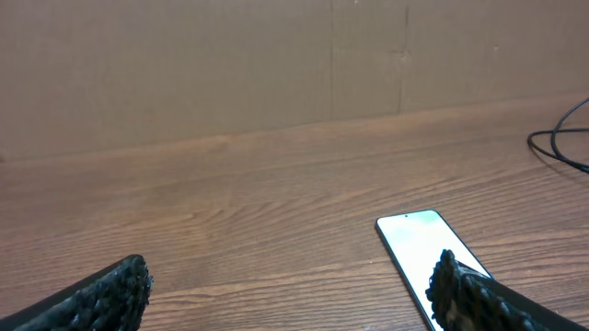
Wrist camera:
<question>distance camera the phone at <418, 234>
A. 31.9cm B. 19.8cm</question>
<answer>A.</answer>
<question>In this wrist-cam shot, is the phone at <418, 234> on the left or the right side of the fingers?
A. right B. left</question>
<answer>A.</answer>
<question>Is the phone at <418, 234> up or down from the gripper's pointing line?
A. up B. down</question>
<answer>B.</answer>
